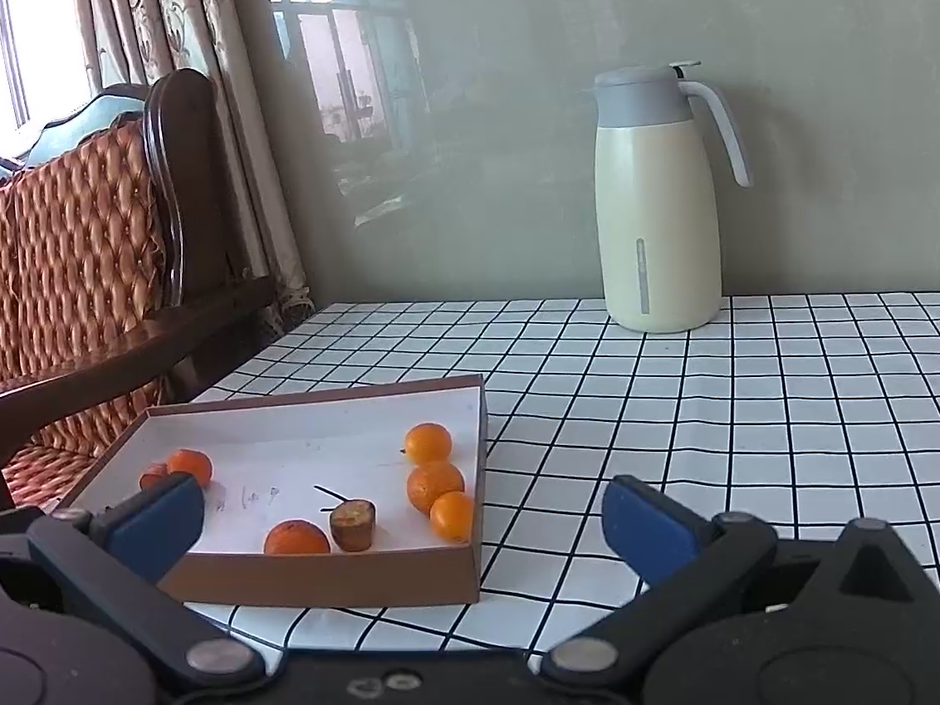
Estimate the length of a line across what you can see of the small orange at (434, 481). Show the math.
Actual size: about 3.8 cm
Edge pixels: (409, 499), (455, 467)
Size in pixels = sqrt((455 - 409)^2 + (499 - 467)^2) = 56 px
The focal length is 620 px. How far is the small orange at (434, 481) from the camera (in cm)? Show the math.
Distance = focal length * actual size / size in pixels = 620 * 3.8 / 56 = 42.1 cm
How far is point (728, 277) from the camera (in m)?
0.686
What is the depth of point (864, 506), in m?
0.312
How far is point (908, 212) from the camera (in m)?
0.543
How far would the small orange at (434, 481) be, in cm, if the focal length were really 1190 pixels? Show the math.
Distance = focal length * actual size / size in pixels = 1190 * 3.8 / 56 = 80.8 cm
